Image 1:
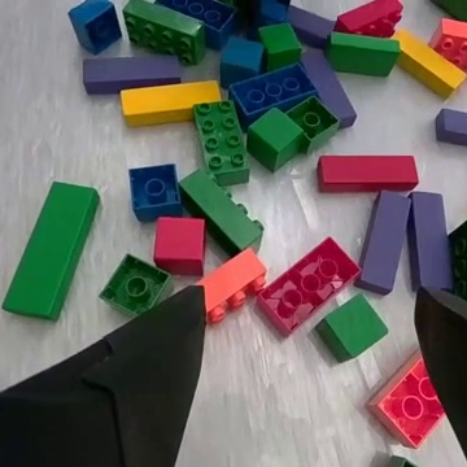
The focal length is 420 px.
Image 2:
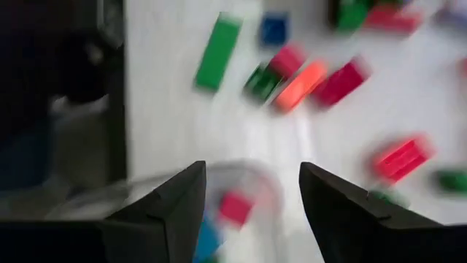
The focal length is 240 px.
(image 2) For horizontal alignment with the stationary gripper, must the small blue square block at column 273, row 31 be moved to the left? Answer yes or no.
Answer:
yes
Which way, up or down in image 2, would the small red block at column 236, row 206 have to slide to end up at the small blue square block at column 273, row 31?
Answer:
up
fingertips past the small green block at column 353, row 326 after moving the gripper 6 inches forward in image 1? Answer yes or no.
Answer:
yes
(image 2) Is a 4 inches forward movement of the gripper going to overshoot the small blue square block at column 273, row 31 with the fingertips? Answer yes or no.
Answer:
no
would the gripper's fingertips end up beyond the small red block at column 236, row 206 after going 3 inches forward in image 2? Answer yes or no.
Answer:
no
